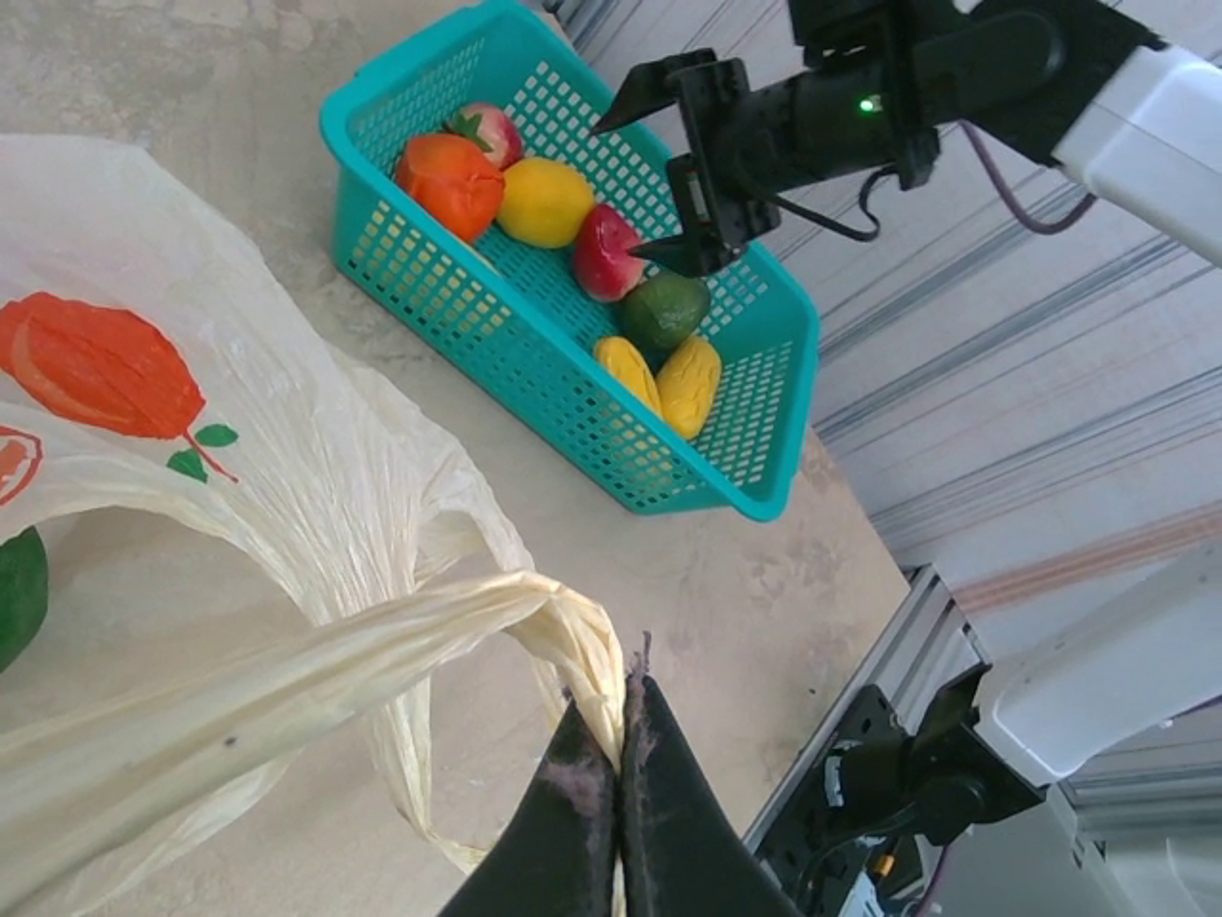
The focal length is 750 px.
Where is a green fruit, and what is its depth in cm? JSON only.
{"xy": [663, 310], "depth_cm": 58.6}
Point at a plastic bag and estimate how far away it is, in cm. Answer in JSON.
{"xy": [172, 386], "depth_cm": 23.8}
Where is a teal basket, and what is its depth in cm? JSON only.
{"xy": [516, 325], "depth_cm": 42.3}
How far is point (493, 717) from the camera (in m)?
0.41
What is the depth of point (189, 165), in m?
0.43
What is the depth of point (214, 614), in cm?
34.2
